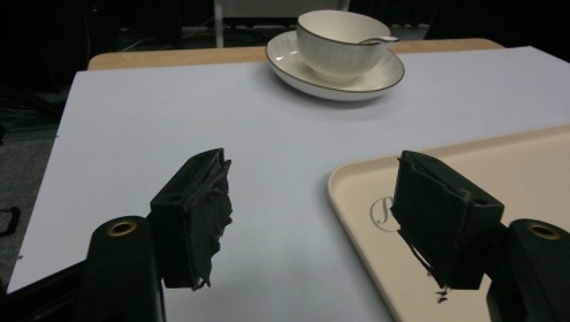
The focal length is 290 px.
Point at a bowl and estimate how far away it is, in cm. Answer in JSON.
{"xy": [334, 30], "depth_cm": 39.5}
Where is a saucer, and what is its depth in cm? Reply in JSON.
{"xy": [378, 77], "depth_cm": 38.9}
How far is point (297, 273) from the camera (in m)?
0.195
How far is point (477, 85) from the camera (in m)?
0.434
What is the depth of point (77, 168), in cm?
24.2
